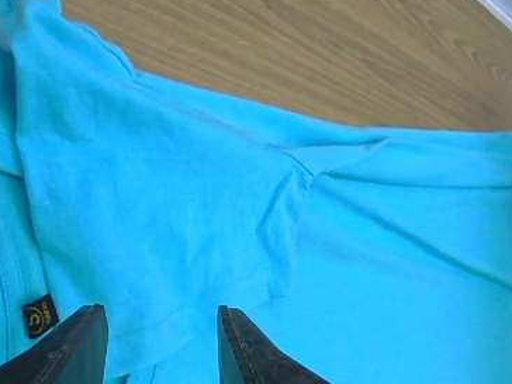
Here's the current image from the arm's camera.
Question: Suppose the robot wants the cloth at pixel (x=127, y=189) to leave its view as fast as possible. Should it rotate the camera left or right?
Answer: Right.

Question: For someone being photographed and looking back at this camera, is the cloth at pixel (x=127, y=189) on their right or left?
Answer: Right.

